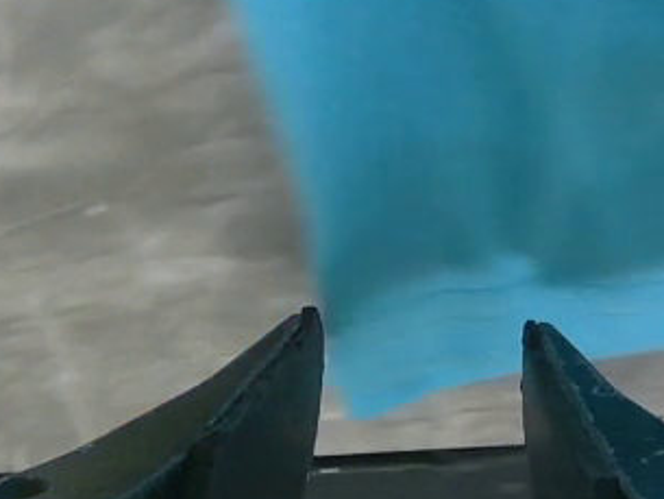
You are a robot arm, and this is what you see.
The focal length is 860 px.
Prompt: How far does the camera sit from the spot at pixel x=79, y=216 (cm)?
Response: 15.9

Prompt: Which of the spot at pixel x=660, y=465 and the spot at pixel x=27, y=188 is at the front, depth-wise?
Response: spot at pixel x=660, y=465

Prompt: Would the spot at pixel x=484, y=68 be farther from the viewpoint than the spot at pixel x=129, y=282? True or false?
Response: False

